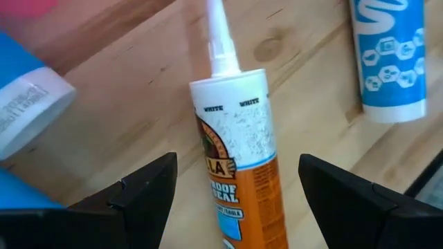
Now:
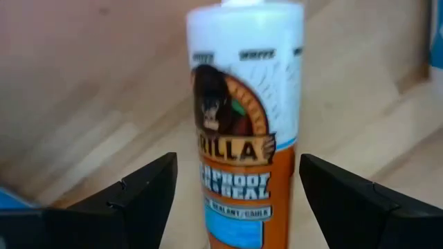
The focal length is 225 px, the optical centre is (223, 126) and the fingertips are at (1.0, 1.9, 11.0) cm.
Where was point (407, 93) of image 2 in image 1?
[352, 121]
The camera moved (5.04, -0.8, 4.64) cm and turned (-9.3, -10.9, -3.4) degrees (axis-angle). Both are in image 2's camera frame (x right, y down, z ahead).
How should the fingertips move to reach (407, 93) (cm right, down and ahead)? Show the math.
In image 1: (352, 121)
Lens distortion: small
With the camera's turn undone = (352, 121) rotated by (9.3, 10.9, 3.4) degrees = (421, 91)
Parallax in x = 421 - 407 = 14 px
Pixels from centre = 421 - 223 = 198 px
Depth = (focal length * move right - pixels from centre * move ahead) / parallax = (225 * 5.04 - 198 * 4.64) / 14 = (1134 - 918.72) / 14 = 215.28 / 14 = 15.4 cm
Right of the camera ~ 12.7 cm
Down from the camera ~ -2.3 cm
Offset = (right, down, depth) - fingertips = (12.7, -2.3, 15.4) - (1.0, 1.9, 11.0) = (11.7, -4.2, 4.4) cm
Between the fingers? no
